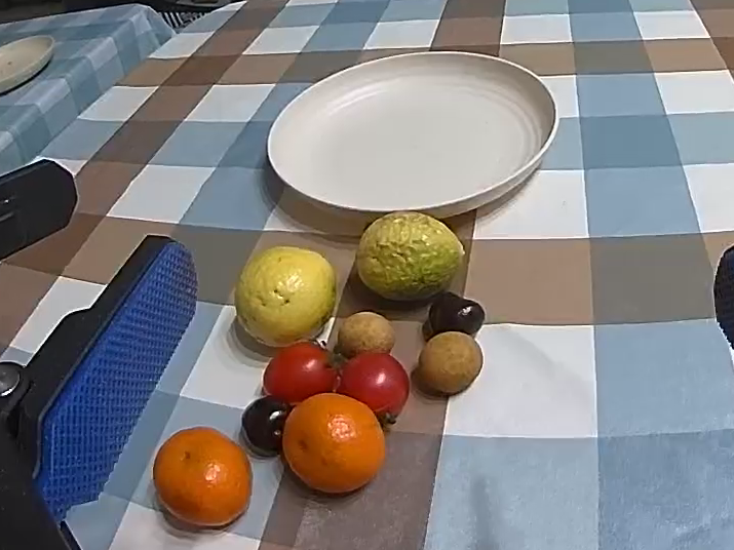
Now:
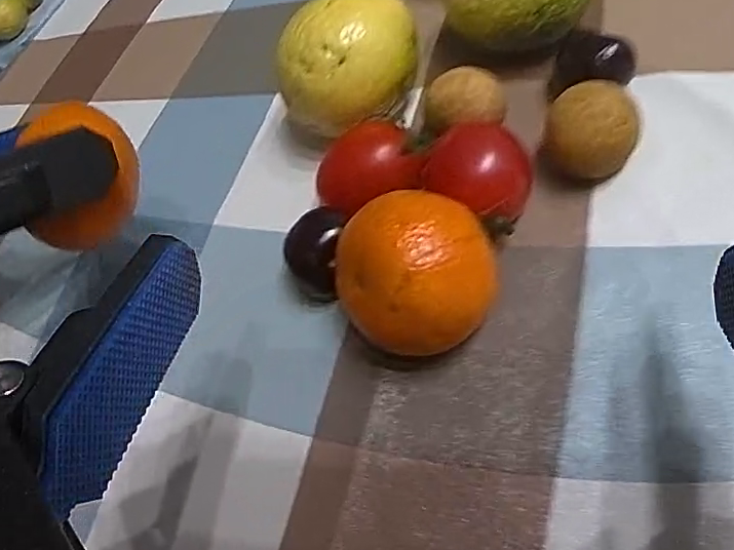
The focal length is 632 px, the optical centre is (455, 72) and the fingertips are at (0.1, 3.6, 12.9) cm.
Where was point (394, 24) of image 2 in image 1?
[323, 279]
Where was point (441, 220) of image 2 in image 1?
[354, 413]
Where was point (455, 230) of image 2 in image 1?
[363, 419]
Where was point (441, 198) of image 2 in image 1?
[352, 399]
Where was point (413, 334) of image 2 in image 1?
[335, 479]
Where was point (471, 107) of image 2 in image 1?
[371, 341]
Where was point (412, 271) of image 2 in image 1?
[337, 442]
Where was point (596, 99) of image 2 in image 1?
[455, 344]
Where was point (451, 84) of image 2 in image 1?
[359, 324]
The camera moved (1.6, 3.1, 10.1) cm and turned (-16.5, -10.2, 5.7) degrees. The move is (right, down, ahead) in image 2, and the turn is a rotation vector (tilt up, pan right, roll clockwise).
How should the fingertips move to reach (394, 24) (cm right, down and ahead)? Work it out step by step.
Same point in image 1: (323, 279)
Lens distortion: too large to triangulate
Estimated depth ≈ 20.5 cm
Right of the camera = (x - centre x) × depth / focal length = (394 - 455) × 20.5 / 632 = -2.0 cm
Down from the camera = (y - centre y) × depth / focal length = (24 - 72) × 20.5 / 632 = -1.6 cm
From the fingertips = (right, down, depth) - fingertips = (-2.0, -1.6, 20.5) - (0.1, 3.6, 12.9) = (-2.1, -5.2, 7.6) cm
If I closed now, would that point be between the fingertips? no
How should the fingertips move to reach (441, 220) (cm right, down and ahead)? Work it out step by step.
Same point in image 1: (354, 413)
Lens distortion: too large to triangulate
Estimated depth ≈ 14.4 cm
Right of the camera = (x - centre x) × depth / focal length = (441 - 455) × 14.4 / 632 = -0.3 cm
Down from the camera = (y - centre y) × depth / focal length = (220 - 72) × 14.4 / 632 = 3.4 cm
From the fingertips = (right, down, depth) - fingertips = (-0.3, 3.4, 14.4) - (0.1, 3.6, 12.9) = (-0.4, -0.2, 1.5) cm
If I closed now, would that point be between the fingertips? maybe
